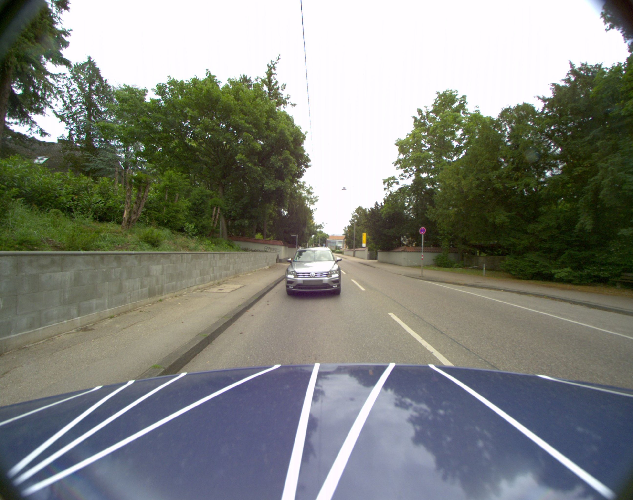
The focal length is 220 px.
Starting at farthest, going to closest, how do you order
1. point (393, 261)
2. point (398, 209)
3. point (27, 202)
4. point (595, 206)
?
point (393, 261), point (398, 209), point (595, 206), point (27, 202)

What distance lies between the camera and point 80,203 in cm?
708

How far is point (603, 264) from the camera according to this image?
975 cm

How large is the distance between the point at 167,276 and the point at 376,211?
2426 cm

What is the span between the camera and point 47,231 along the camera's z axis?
5254 millimetres

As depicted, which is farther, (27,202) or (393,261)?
(393,261)

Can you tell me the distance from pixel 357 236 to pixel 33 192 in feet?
177

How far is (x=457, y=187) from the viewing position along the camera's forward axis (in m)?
12.2

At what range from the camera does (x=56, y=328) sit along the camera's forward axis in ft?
10.9

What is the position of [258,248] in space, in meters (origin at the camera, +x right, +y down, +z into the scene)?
(-6.07, -0.37, 22.81)

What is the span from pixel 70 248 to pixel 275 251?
18.5 meters

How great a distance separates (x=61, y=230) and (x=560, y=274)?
18.6 m

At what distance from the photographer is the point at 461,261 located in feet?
72.2

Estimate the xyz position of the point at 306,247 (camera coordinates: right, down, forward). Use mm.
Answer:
(-4000, -1789, 77123)

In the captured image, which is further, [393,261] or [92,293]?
[393,261]

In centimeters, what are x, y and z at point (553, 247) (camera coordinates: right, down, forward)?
(1193, -26, 1126)

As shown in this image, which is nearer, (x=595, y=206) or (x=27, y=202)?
(x=27, y=202)

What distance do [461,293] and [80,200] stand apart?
547 inches

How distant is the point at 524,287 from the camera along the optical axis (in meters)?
10.3

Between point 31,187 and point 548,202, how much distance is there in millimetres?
20579

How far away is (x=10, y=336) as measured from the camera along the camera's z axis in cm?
282

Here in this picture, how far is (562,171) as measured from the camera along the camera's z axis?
1188 cm

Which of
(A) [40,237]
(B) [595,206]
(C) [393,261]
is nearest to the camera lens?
(A) [40,237]
